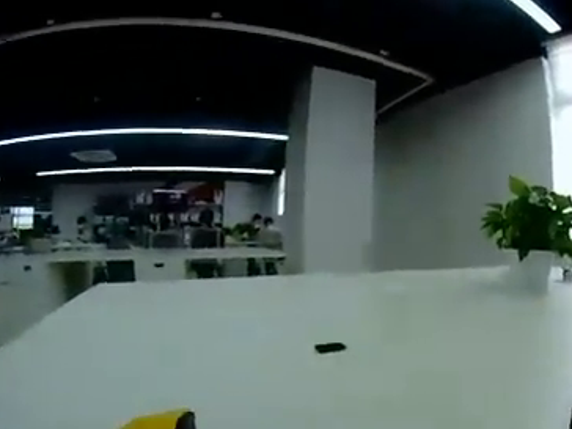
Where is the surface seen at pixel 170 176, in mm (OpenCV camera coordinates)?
(-2020, -681, 5515)

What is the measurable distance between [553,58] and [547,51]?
105 mm

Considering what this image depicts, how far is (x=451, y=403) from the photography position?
0.246 metres

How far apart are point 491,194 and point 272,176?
3.673 metres

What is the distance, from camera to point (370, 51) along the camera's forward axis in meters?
2.742

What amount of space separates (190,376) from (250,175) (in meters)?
5.202

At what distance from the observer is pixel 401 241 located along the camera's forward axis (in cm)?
338.8

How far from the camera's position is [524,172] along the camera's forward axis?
6.740 feet

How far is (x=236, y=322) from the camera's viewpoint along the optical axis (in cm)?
56.8

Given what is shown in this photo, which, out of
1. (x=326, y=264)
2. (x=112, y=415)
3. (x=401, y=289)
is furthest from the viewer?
(x=326, y=264)

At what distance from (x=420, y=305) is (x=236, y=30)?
2789 mm

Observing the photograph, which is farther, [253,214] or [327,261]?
[253,214]

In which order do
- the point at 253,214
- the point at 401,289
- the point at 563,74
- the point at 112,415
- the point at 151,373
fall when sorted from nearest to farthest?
the point at 112,415 < the point at 151,373 < the point at 401,289 < the point at 563,74 < the point at 253,214

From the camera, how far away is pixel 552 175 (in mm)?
1819

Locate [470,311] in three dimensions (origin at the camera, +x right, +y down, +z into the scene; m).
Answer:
(0.371, 0.196, 0.581)

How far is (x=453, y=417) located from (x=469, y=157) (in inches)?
112.59

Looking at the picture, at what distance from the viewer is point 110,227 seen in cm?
458.8

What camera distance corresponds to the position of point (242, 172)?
5.468 m

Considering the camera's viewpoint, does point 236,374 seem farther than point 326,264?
No

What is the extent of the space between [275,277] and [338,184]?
2.085m

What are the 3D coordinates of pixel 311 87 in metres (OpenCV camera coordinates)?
(0.191, -1.211, 3.014)

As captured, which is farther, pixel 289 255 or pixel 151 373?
pixel 289 255

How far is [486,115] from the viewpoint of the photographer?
241.5 centimetres
